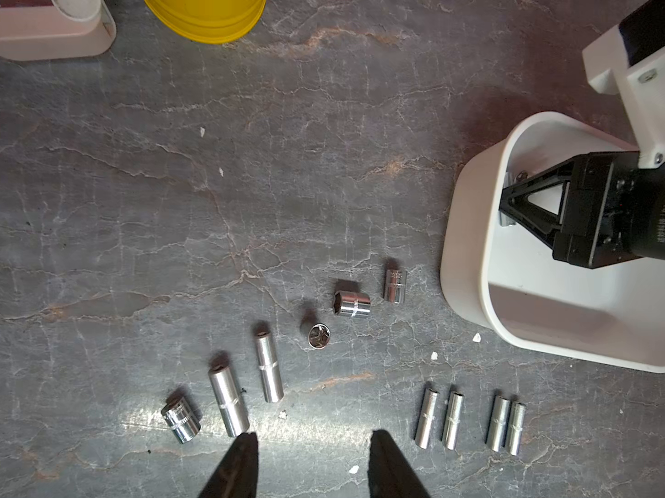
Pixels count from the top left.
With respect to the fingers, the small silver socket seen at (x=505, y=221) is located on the right.
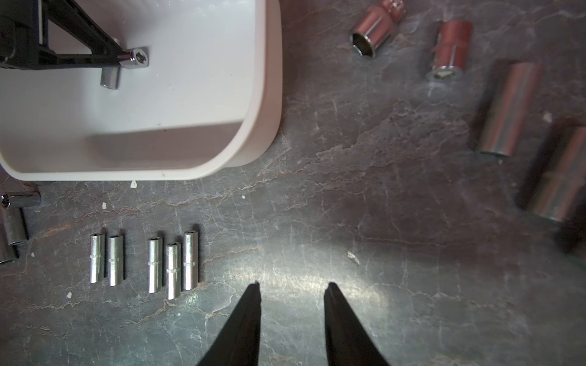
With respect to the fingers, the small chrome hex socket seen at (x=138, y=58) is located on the left.
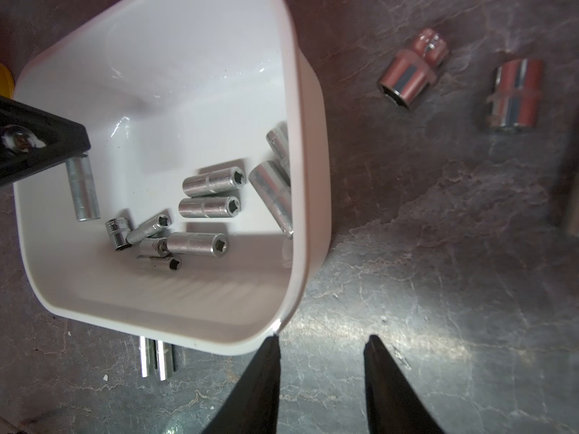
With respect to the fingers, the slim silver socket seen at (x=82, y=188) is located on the left.
